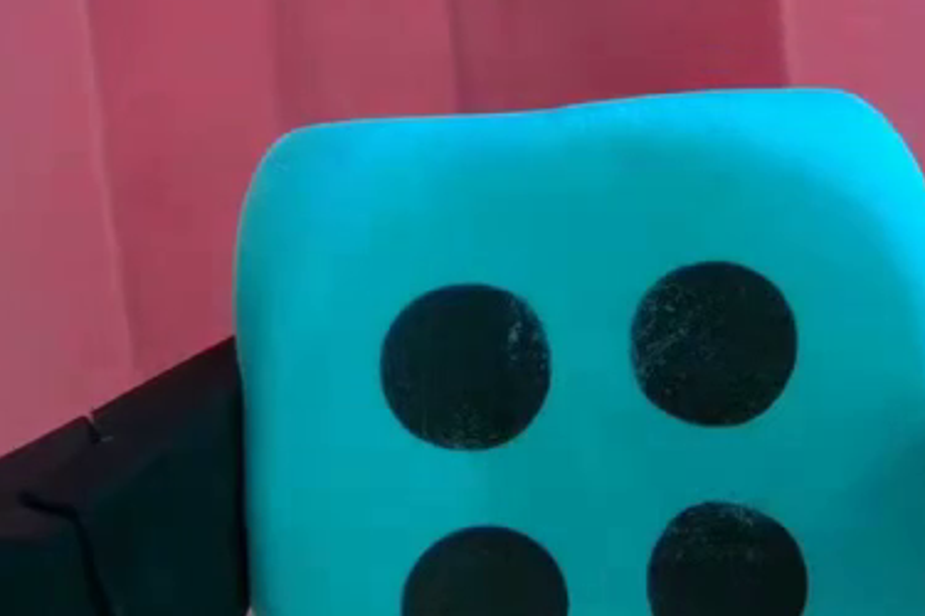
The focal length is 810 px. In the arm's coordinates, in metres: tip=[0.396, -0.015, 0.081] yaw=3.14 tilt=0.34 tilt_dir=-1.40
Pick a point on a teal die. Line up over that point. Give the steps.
Teal die: at (603, 309)
Spot straight below the gripper: (601, 354)
Gap right in the image ≈ 0.000 m
Gap up in the image ≈ 0.011 m
Image right, in the arm's axes = (cos(yaw), sin(yaw)) = (cos(3.14), sin(3.14)) = (-1.000, 0.002)
Image up, in the arm's axes = (-sin(yaw), cos(yaw)) = (-0.002, -1.000)
Move = gap right × image right + gap up × image up = 0.000 × (-1.000, 0.002) + 0.011 × (-0.002, -1.000) = (0.000, -0.011) m
New position = tip + move = (0.396, -0.015) + (0.000, -0.011) = (0.396, -0.026) m
Length of the move = √(0.000² + (-0.011)²) = 0.011 m
Lined up before moving (within 0.02 m)? 0.011 < 0.02, so yes
